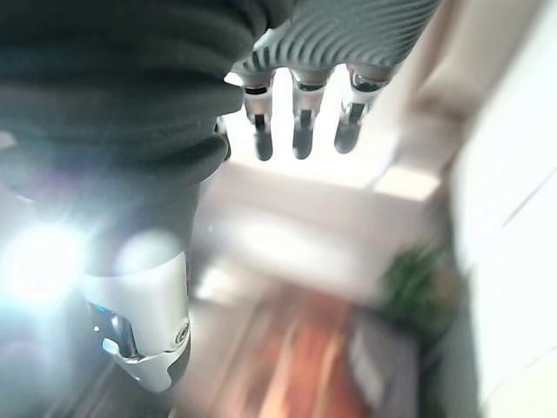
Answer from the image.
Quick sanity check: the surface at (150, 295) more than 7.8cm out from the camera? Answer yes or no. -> Yes
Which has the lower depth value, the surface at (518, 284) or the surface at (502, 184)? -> The surface at (518, 284), I think.
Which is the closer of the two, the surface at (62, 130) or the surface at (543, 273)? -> The surface at (62, 130), I think.
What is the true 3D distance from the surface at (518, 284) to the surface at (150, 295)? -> They're about 97.3cm apart.
